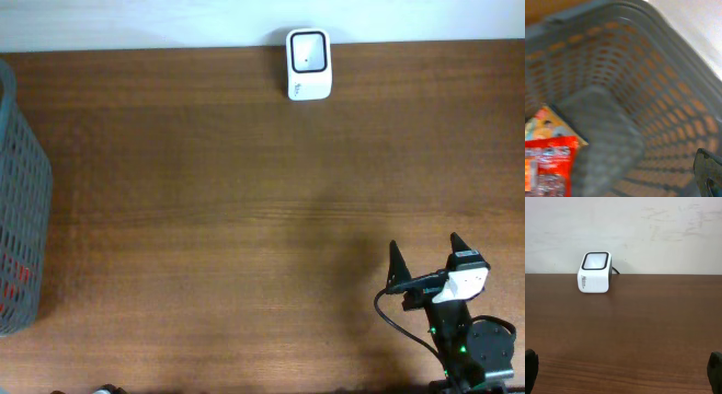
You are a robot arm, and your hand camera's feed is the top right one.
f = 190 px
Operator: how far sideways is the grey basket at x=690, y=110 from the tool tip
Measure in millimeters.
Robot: 144 millimeters right
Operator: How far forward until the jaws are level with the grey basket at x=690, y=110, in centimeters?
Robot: 19.7 centimeters
